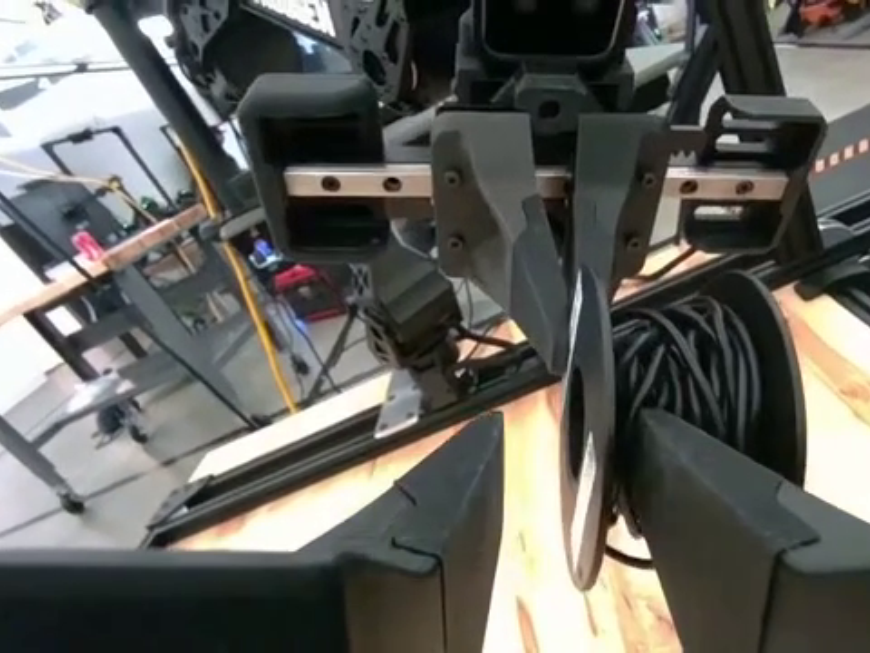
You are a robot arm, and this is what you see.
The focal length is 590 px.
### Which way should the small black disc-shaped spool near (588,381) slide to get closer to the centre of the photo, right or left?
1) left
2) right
1)

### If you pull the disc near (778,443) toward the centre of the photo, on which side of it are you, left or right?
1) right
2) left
2)

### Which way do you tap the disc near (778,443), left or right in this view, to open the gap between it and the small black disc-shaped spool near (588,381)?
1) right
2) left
1)

